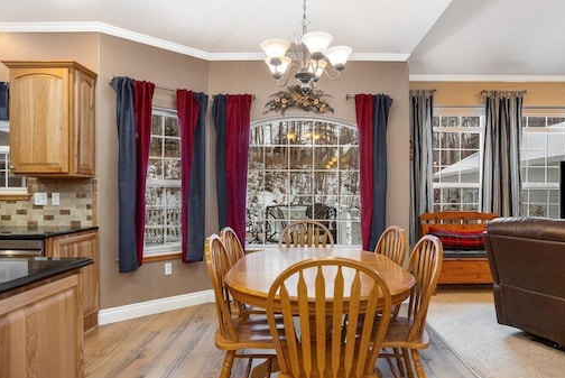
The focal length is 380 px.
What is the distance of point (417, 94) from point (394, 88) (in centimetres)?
105

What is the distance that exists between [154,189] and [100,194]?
0.57m

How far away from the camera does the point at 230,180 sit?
164 inches

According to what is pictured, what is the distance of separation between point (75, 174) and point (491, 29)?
4670mm

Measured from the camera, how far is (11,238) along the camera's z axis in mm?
2959

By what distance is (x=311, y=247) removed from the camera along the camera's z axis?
3.15m

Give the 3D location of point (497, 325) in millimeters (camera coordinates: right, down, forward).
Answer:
(1898, 1208, 3195)

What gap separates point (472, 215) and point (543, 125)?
1781mm

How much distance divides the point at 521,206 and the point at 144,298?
4.92 metres

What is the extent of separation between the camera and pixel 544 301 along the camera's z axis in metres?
2.65

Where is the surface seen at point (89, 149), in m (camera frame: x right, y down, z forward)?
(-1.75, -0.35, 3.54)

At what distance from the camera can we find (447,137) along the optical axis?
5347 mm

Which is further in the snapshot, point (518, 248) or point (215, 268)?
point (518, 248)

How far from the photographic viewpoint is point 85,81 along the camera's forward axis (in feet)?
11.5

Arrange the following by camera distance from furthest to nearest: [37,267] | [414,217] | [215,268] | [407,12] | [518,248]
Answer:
[414,217] → [407,12] → [518,248] → [215,268] → [37,267]

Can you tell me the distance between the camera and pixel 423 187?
5.01 m

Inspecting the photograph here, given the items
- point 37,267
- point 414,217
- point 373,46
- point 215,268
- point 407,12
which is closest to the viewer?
point 37,267

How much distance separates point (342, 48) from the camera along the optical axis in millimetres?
2556

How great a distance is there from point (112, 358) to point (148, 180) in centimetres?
182

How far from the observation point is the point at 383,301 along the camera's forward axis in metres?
1.54

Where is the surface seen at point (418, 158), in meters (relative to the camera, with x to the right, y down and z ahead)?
(1.85, -0.41, 5.04)

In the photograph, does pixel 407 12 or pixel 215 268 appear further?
pixel 407 12

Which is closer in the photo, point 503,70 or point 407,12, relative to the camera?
point 407,12
